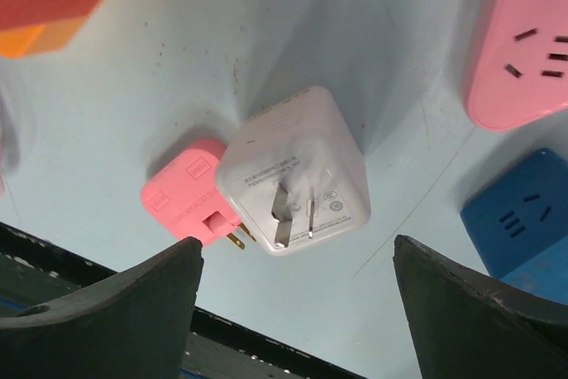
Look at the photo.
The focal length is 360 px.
**Question:** Reading the picture like a line of English text, which of the red cube adapter at (184, 202) or the pink triangular socket block at (559, 51) would you reach last?
**Answer:** the pink triangular socket block

**Question:** After turning this image a quarter turn counterclockwise, is the pink triangular socket block at (559, 51) below or above the red cube adapter at (184, 202)?
**Answer:** above

**Question:** In a depth map from this camera where larger values mean farther, would the red cube adapter at (184, 202) have a larger value than the pink triangular socket block at (559, 51)?
**Answer:** yes

